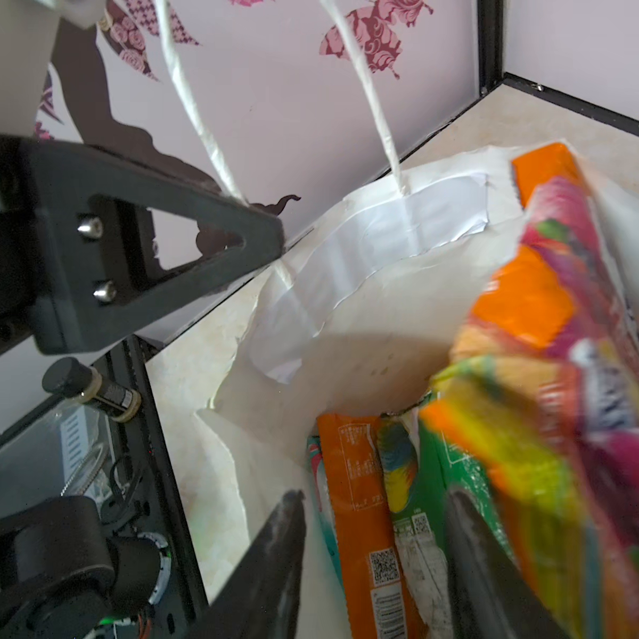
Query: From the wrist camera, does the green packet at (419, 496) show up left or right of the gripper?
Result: right
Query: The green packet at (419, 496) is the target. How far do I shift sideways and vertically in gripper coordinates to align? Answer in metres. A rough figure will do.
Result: right by 0.02 m, down by 0.08 m
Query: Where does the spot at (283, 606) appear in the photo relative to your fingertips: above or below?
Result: below
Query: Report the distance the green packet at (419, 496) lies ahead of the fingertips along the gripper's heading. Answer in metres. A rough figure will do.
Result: approximately 0.07 m
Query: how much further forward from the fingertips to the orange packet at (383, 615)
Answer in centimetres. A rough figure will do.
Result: approximately 4 cm
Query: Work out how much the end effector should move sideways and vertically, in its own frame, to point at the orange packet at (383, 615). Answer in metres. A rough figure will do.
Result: right by 0.01 m, down by 0.14 m
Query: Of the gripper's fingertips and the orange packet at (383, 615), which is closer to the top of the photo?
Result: the gripper's fingertips
